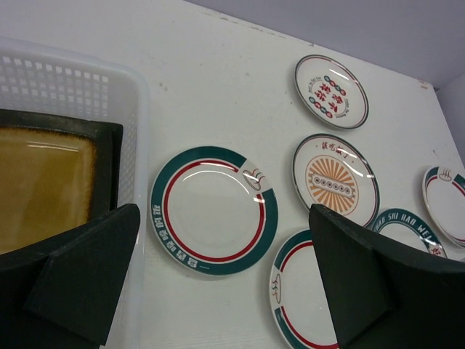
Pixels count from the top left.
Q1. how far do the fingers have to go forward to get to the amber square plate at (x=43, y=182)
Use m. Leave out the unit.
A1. 0.125

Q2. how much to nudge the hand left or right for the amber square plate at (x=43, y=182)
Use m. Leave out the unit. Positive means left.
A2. 0.220

